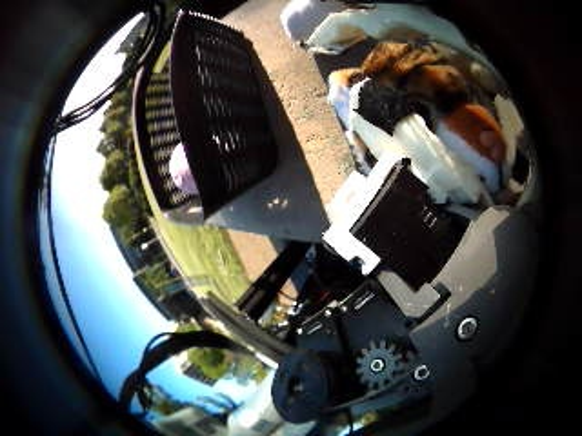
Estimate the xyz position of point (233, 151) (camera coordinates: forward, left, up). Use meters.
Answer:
(0.128, 0.057, 0.065)

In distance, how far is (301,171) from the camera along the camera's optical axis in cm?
20.0

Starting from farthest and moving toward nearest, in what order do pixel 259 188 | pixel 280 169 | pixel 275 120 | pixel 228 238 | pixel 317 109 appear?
pixel 228 238, pixel 259 188, pixel 280 169, pixel 275 120, pixel 317 109

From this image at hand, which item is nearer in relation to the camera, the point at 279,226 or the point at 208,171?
the point at 208,171

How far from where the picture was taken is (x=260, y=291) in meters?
0.27

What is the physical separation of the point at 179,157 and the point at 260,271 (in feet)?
5.28

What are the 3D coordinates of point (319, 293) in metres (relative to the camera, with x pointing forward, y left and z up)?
(0.375, -0.089, -0.238)

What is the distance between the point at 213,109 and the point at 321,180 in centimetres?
15.8

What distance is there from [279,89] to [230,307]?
451mm

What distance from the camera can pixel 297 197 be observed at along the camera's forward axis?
0.23m

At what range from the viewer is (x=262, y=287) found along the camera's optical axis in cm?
28.2

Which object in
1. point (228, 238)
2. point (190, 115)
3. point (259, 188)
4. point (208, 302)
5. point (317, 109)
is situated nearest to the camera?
point (190, 115)

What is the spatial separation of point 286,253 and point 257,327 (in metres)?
0.20

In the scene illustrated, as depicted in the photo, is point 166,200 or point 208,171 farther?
point 166,200

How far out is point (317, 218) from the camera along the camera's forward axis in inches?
8.93

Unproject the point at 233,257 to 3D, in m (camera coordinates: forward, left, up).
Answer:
(1.777, 0.770, -0.588)

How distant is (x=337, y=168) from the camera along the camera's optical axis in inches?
6.75

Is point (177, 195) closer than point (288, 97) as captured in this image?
No

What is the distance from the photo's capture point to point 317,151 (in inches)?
6.83

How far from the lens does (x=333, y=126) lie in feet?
0.48

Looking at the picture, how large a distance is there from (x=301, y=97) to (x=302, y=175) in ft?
0.36

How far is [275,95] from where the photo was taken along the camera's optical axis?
15.7 cm

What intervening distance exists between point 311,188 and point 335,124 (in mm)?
95
